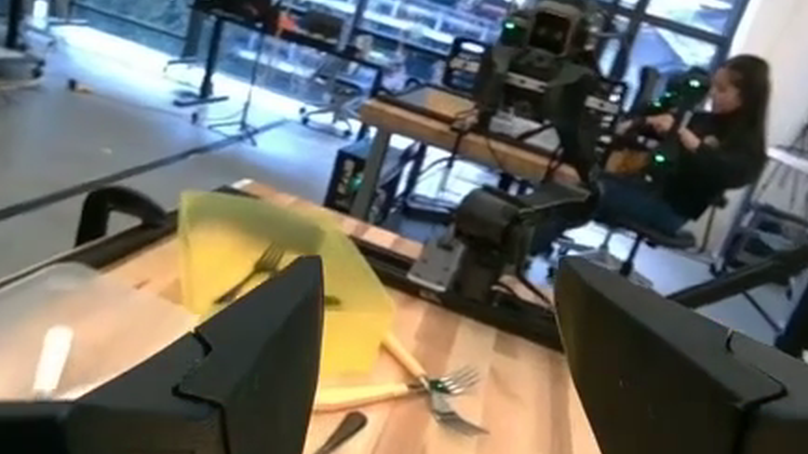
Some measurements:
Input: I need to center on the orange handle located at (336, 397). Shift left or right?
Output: left
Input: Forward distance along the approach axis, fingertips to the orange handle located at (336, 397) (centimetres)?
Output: roughly 31.9 cm
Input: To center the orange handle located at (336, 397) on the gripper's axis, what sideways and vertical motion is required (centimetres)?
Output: 5.4 cm left and 29.2 cm down
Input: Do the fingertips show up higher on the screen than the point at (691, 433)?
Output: yes
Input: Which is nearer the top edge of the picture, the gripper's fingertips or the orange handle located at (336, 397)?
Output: the gripper's fingertips
